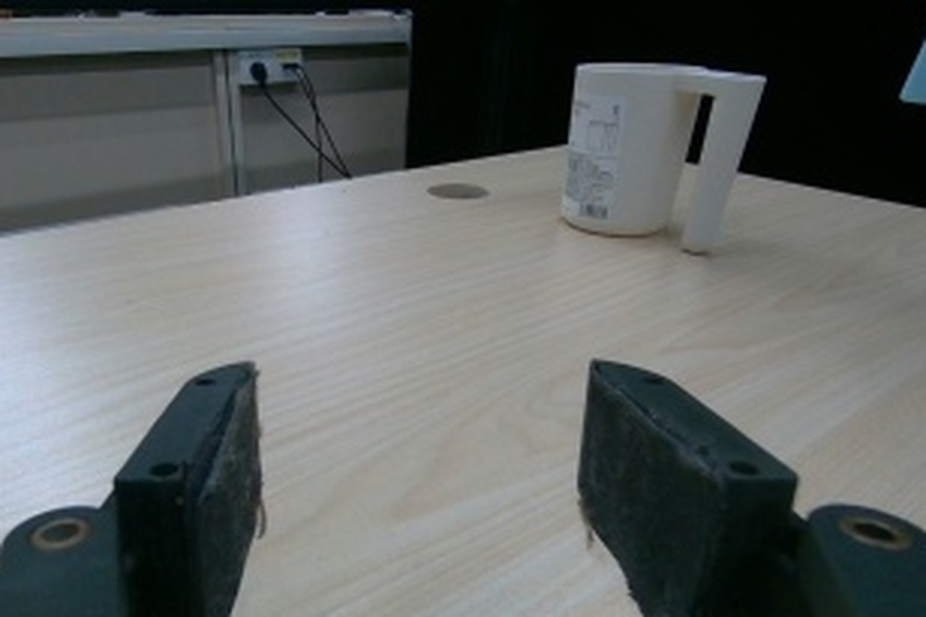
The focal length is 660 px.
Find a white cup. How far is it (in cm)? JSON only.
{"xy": [632, 142], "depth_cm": 38.4}
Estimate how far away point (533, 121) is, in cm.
139.7
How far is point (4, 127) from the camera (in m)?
1.328
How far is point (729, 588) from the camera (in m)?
0.072
